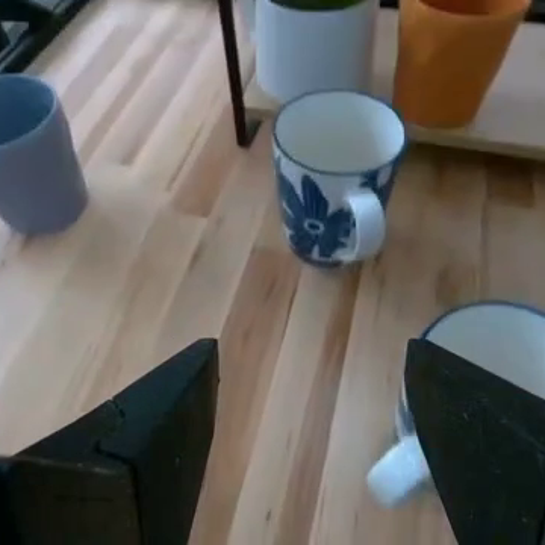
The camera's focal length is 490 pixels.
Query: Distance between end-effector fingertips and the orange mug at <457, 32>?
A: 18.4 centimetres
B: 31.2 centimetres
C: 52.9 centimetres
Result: B
